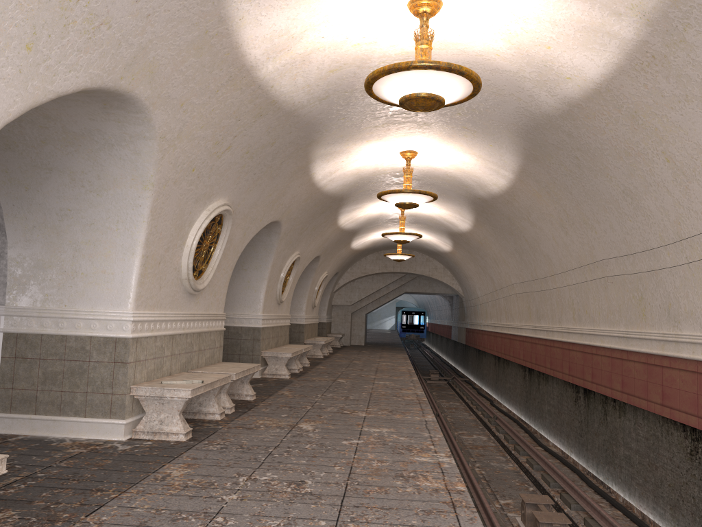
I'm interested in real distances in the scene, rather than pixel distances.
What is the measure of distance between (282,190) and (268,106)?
296 cm

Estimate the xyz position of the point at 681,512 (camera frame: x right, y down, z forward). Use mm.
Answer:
(3538, 2665, 6502)

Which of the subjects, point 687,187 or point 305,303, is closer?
point 687,187

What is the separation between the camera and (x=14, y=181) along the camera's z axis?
5.74m

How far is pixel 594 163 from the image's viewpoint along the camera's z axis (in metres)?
7.06

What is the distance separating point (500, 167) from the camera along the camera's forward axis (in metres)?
9.49

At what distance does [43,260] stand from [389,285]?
20513 millimetres

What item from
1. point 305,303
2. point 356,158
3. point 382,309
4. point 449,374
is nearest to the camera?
point 356,158

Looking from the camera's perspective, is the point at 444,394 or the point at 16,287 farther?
the point at 444,394

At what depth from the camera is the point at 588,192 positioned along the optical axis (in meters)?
7.75

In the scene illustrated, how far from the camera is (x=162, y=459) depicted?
513cm

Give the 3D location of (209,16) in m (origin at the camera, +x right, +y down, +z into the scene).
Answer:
(-1.05, -1.83, 4.50)

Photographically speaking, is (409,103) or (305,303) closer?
(409,103)

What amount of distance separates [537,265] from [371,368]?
5.14 metres

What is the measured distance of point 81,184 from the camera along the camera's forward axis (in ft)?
18.7

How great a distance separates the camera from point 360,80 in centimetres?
688

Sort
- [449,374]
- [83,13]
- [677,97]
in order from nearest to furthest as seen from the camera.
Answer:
1. [83,13]
2. [677,97]
3. [449,374]

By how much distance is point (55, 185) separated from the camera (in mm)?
5732

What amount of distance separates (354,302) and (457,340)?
5.66m

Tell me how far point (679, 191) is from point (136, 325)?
5.42m

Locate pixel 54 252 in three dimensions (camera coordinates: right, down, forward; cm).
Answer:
(-292, -10, 599)

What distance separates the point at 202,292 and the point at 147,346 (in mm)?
1790

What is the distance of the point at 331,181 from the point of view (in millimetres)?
10795
